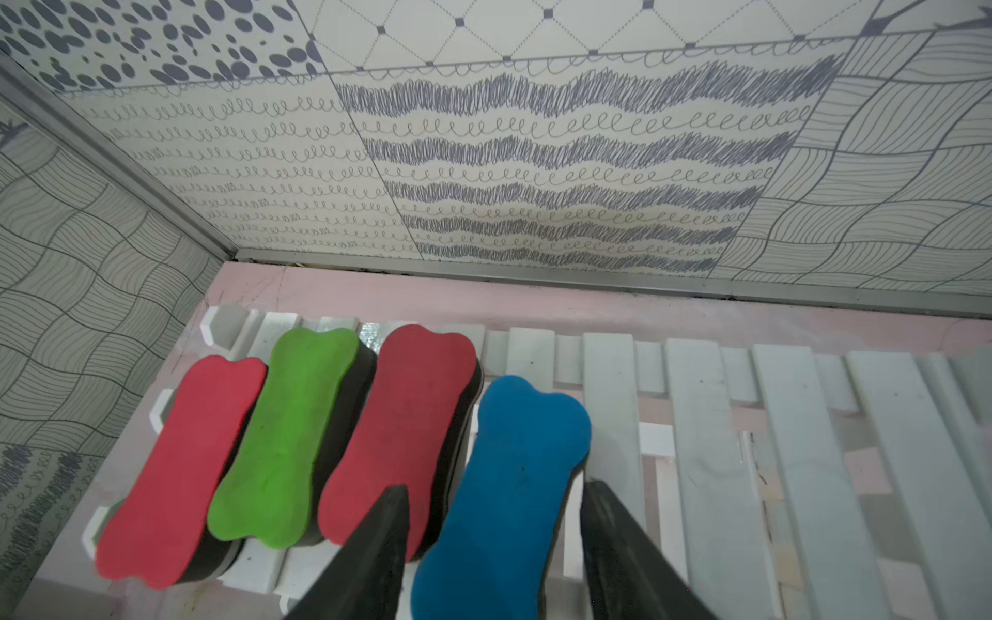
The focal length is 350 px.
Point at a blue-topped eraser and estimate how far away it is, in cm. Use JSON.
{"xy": [480, 575], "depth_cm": 9.5}
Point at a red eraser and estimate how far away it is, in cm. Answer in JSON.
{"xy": [156, 543], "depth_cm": 11.3}
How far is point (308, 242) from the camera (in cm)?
58.5
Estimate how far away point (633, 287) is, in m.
0.476
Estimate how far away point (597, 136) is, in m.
0.326
